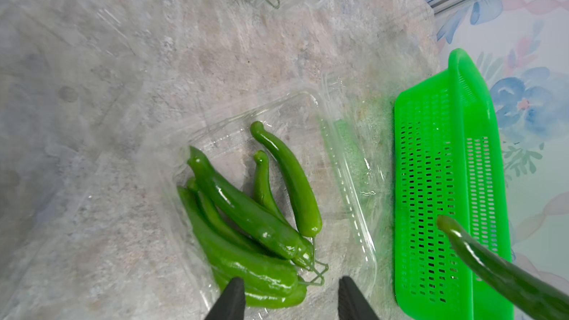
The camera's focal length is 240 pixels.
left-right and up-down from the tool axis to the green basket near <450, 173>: 18.6 centimetres to the right; 6.6 centimetres down
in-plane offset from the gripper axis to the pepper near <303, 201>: 0.9 centimetres to the right; 4.1 centimetres down
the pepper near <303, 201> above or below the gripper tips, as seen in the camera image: above
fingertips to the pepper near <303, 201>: 10.8 centimetres
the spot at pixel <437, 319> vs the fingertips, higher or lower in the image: lower
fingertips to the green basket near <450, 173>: 26.7 centimetres
